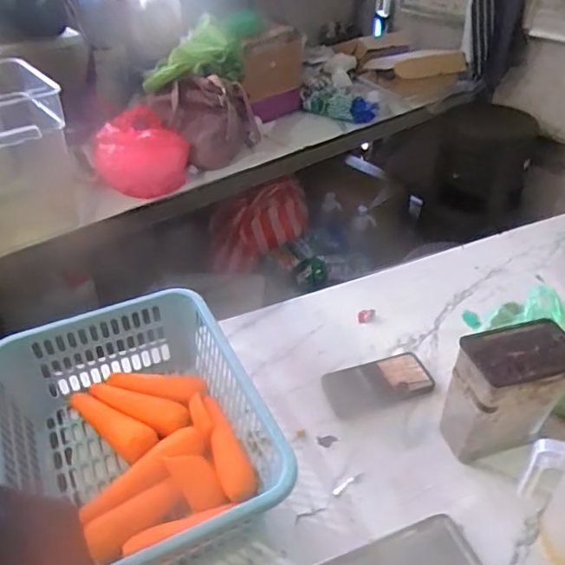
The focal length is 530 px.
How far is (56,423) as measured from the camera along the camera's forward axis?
0.774 meters

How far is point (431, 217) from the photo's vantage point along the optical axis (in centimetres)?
243.5

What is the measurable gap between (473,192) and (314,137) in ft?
3.273

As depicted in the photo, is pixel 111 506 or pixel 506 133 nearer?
pixel 111 506

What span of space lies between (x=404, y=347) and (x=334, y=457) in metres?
0.255

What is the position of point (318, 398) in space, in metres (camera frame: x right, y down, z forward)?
(0.055, 0.178, 0.810)

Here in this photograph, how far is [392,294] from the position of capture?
39.81 inches

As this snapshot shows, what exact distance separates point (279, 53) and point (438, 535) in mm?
1312

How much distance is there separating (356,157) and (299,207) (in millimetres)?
607

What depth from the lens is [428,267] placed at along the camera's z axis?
42.22 inches

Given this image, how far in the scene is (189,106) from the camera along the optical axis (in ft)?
4.705

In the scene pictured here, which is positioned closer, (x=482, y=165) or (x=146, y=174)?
(x=146, y=174)

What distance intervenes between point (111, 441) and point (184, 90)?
1.013 metres

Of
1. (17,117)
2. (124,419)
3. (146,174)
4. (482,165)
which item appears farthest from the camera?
(482,165)

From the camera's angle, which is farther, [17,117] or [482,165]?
[482,165]

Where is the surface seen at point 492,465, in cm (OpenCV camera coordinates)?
(29.0, 25.3, 72.6)

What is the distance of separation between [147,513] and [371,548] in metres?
0.273

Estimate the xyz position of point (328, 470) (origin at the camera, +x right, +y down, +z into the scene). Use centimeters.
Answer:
(6.3, 25.6, 71.4)

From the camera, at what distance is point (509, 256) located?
1.073 meters

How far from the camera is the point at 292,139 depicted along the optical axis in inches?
64.01

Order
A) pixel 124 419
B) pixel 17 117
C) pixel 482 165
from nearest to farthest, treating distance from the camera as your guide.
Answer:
pixel 124 419 < pixel 17 117 < pixel 482 165

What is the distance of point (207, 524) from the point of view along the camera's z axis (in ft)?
1.717

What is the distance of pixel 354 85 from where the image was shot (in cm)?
191.3
